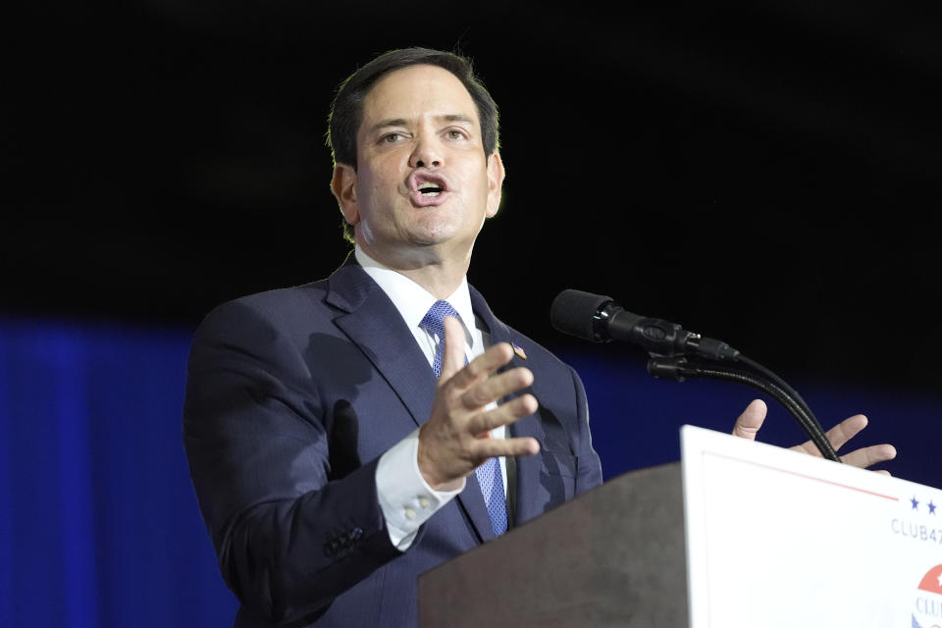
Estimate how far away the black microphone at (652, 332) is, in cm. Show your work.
Opposite edges: (550, 306), (739, 353)
Actual span across the line of sight ~ 17.1 cm
Apparent span = sqrt((739 - 550)**2 + (353 - 306)**2) = 195 px
Focal length ~ 4300 px
Depth = focal length * actual span / apparent span = 4300 * 17.1 / 195 = 377.1 cm
